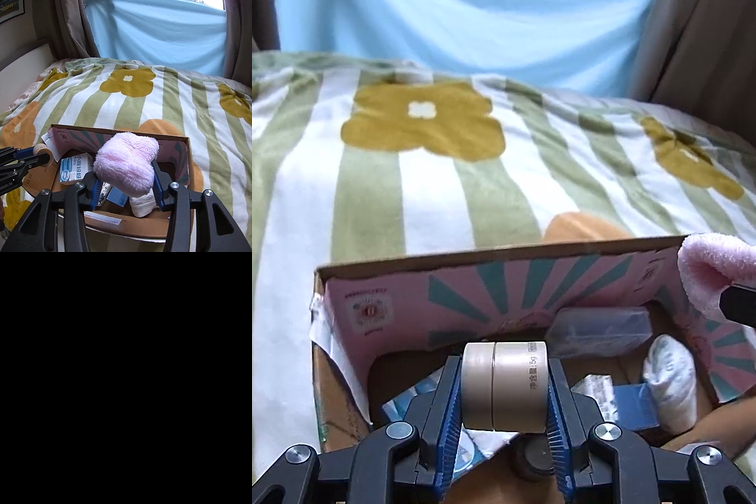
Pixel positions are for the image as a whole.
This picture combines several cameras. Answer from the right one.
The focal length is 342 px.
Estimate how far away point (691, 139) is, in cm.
71.3
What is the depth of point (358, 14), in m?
0.628
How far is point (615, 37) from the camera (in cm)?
80.9
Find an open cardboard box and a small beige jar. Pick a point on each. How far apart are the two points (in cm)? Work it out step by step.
Open cardboard box: at (371, 280), depth ≈ 18.2 cm
Small beige jar: at (505, 392), depth ≈ 10.3 cm
Gap in the image plane ≈ 8.3 cm
Depth gap = 18.2 - 10.3 = 7.9 cm
Straight-line distance = sqrt(gap in the image plane^2 + depth gap^2) = sqrt(8.3^2 + 7.9^2) = 11.5 cm
